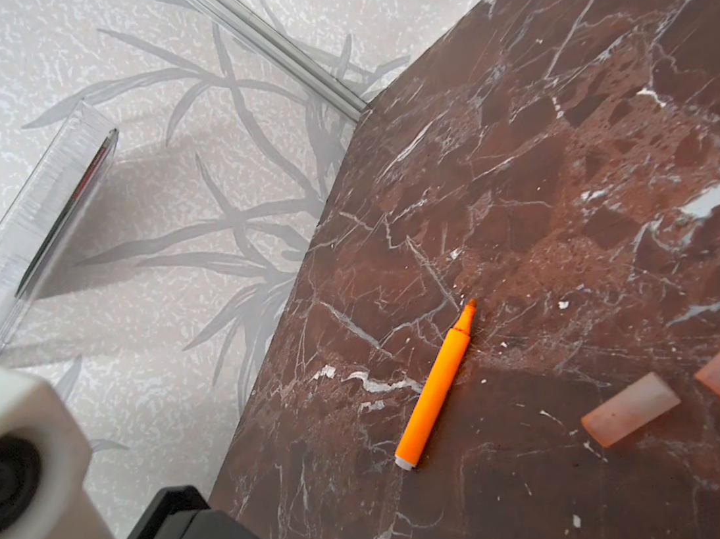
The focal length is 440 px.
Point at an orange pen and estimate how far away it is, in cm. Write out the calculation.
Location: (434, 392)
Edge pixels: (402, 467), (474, 300)
Span in the image = √((474 − 402)² + (467 − 300)²) = 182 px
True span ≈ 12.2 cm
Distance from the camera = focal length × true span ÷ span in the image = 440 × 12.2 ÷ 182 = 29.5 cm
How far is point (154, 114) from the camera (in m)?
0.713
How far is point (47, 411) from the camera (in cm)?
8.6
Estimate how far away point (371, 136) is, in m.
0.695
